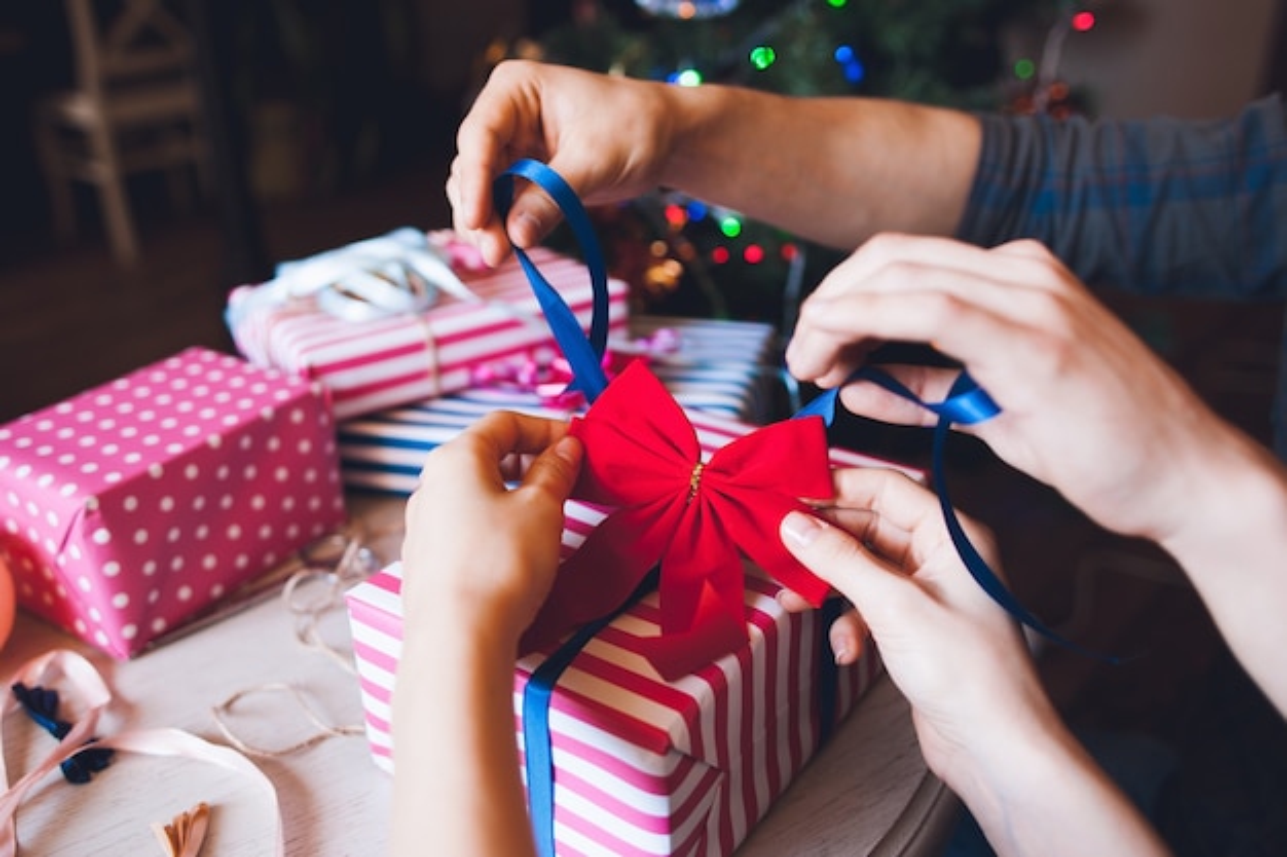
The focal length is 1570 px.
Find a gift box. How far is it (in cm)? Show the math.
Location: (667, 350)
Edge pixels: (342, 453), (774, 350)
Size in pixels = sqrt((774 - 342)^2 + (453 - 350)^2) = 444 px
Actual size ≈ 27.2 cm
Distance = focal length * actual size / size in pixels = 1570 * 27.2 / 444 = 96.2 cm
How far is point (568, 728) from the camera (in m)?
0.661
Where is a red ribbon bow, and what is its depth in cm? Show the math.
Location: (683, 520)
Edge pixels: (535, 648), (806, 418)
Size in pixels = sqrt((806 - 535)^2 + (648 - 418)^2) = 355 px
Actual size ≈ 16.2 cm
Distance = focal length * actual size / size in pixels = 1570 * 16.2 / 355 = 71.6 cm
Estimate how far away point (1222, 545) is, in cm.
63.5
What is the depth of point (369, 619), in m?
0.706
